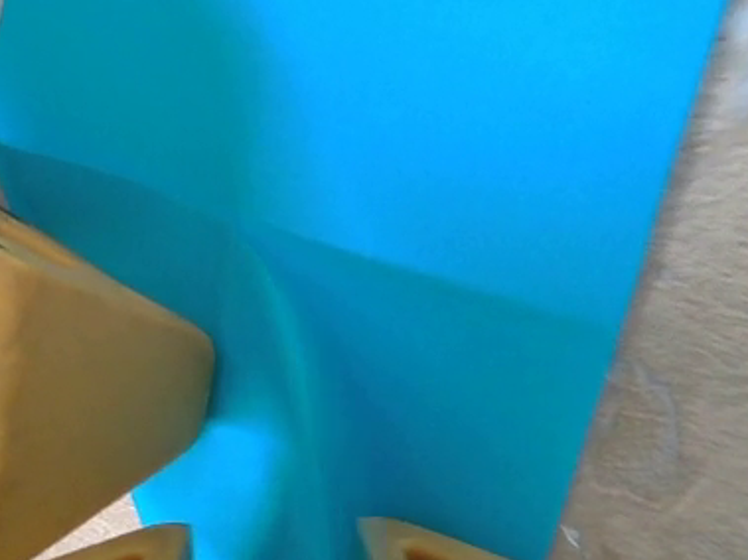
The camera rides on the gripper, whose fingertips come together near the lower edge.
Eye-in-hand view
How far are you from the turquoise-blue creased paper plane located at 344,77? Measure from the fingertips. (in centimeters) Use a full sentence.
The gap between the jaw tips and the turquoise-blue creased paper plane located at 344,77 is about 5.7 cm.

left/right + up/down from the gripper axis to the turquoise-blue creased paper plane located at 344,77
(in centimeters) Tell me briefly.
Move the gripper 0.7 cm right and 5.3 cm up.

